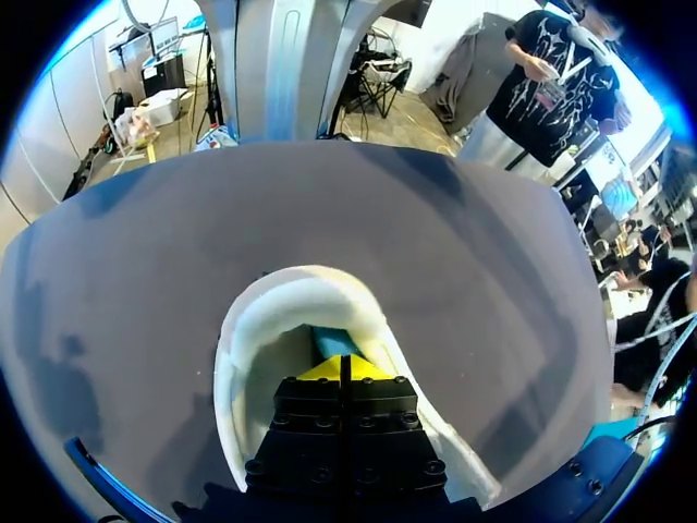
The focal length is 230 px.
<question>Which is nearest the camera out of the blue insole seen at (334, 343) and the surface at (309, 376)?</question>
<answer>the surface at (309, 376)</answer>
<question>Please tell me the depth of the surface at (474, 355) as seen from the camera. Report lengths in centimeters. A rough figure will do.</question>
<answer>about 19 cm</answer>
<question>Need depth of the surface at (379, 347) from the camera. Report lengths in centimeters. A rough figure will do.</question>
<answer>about 12 cm</answer>
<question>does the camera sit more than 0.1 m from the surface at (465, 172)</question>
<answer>yes</answer>
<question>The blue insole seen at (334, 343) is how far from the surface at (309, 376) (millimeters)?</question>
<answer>about 40 mm</answer>
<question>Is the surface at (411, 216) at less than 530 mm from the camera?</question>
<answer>yes</answer>
